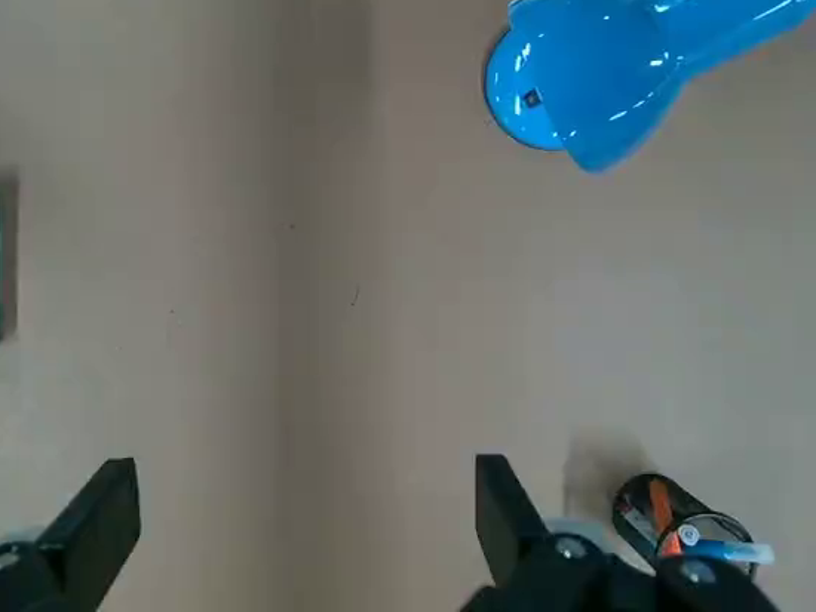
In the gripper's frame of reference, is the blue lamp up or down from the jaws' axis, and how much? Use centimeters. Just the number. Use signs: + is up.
+13.7
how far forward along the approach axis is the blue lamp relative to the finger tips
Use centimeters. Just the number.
14.3
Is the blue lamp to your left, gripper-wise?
nope
